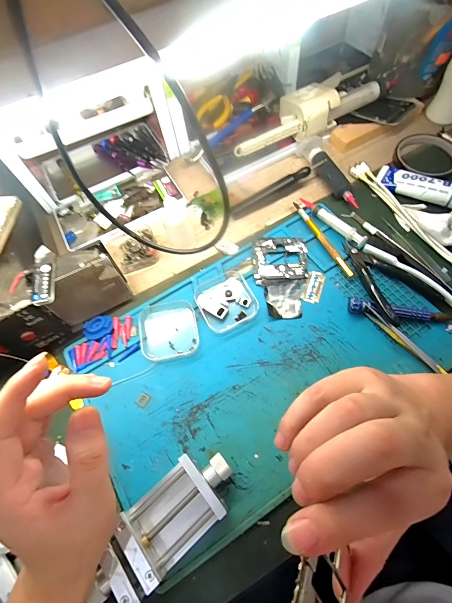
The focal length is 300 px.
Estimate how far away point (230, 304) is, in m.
0.343
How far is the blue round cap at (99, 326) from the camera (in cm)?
34.5
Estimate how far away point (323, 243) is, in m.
0.373
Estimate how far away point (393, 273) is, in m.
0.329
